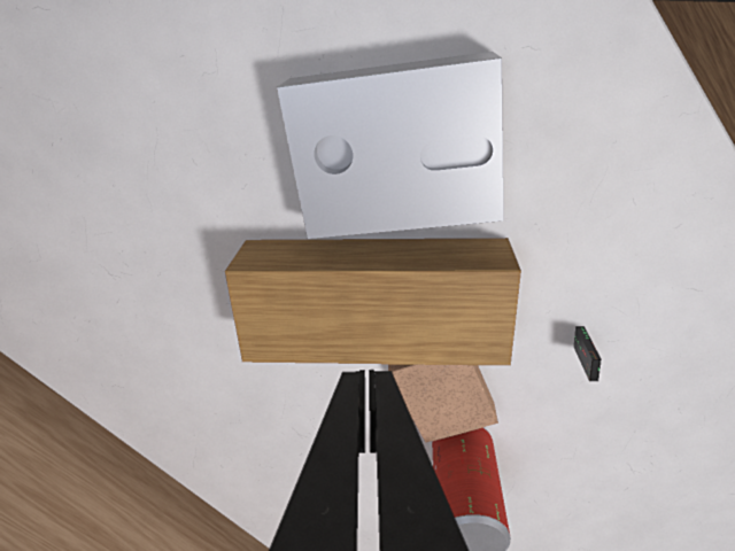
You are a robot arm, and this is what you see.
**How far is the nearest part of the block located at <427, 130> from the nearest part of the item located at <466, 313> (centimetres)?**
~2.0 cm

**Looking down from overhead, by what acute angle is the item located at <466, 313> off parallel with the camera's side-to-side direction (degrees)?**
~2 degrees

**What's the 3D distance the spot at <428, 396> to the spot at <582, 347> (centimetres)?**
~14.9 cm

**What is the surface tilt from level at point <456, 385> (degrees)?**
~0 degrees

